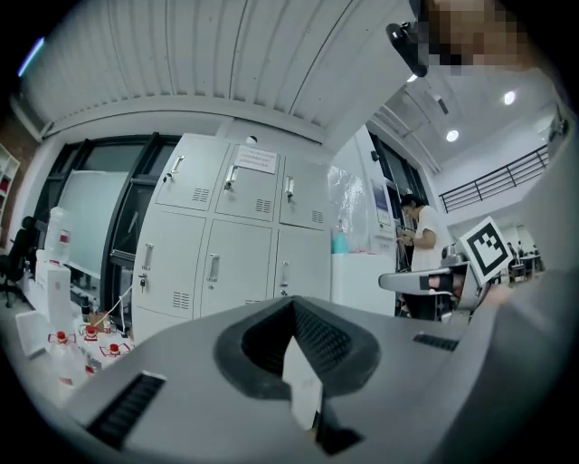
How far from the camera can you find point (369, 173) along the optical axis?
6.170 ft

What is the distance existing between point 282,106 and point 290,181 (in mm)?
1338

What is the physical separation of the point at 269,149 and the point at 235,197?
1.225ft

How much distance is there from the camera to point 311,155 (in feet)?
4.96

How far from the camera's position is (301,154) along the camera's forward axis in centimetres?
145.9

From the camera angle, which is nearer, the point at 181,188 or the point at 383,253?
the point at 181,188

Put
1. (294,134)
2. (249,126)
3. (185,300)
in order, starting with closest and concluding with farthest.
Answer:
(185,300) < (249,126) < (294,134)

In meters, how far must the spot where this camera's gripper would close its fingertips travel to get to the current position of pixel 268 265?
0.49

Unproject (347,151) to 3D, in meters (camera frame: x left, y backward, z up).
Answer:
(-0.859, -1.822, 1.193)

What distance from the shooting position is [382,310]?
2.218 ft

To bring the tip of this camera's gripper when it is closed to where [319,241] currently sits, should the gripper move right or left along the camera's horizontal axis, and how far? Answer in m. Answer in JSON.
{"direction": "right", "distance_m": 0.140}

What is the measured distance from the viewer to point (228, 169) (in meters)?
0.61

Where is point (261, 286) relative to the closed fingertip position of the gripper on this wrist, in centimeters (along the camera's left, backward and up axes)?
(13.1, -43.3, -18.4)

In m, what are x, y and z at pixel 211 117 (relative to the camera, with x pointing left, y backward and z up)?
(0.892, -1.137, 1.264)

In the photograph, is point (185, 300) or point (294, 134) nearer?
point (185, 300)

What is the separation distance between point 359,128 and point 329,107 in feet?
1.41

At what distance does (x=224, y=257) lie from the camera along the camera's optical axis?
20.47 inches

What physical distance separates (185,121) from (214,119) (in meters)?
0.39

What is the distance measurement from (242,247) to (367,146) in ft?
9.27

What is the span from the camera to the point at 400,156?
3638 millimetres

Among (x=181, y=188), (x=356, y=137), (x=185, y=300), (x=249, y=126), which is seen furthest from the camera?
(x=356, y=137)

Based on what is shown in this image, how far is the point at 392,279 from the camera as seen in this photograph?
0.17m

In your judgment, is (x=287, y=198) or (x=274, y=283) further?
(x=287, y=198)

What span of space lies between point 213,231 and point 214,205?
0.12m

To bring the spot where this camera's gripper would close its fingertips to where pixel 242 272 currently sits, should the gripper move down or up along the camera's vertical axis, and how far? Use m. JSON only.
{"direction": "down", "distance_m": 0.119}

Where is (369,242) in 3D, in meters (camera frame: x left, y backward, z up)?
(-0.589, -0.945, -0.090)

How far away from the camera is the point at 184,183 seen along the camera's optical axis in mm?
522
